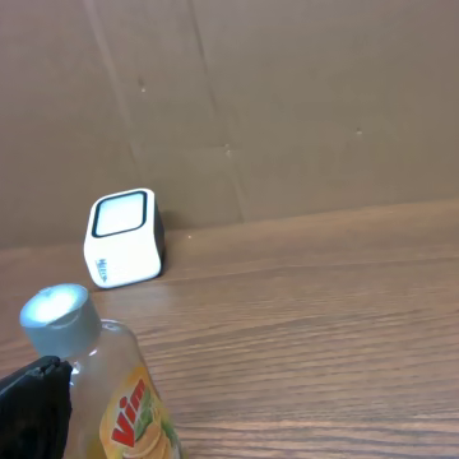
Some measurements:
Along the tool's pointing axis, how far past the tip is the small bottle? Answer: about 0.077 meters
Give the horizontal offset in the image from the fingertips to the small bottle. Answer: left by 0.085 meters
